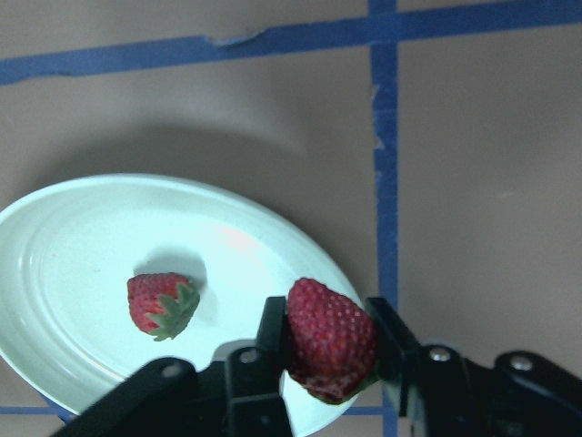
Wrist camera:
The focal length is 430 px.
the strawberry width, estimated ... 2.7 cm
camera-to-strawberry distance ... 12.5 cm
